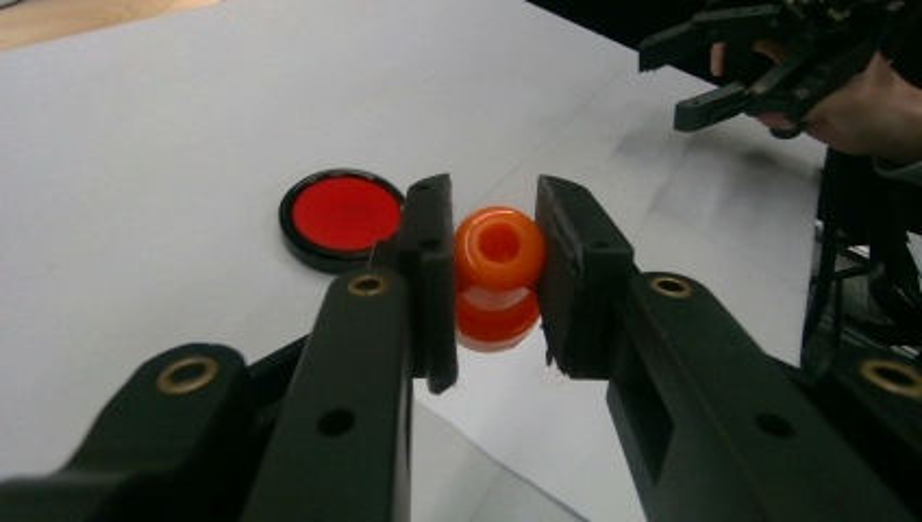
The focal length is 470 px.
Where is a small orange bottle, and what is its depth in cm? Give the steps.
Location: (496, 235)
Edge pixels: (500, 207), (500, 349)
Apparent size = 349 - 207 = 142 px
Real size ~ 3.2 cm
Distance = focal length * real size / apparent size = 470 * 3.2 / 142 = 10.6 cm
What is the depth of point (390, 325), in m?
0.068
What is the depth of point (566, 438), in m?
0.201
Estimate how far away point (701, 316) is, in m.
0.070
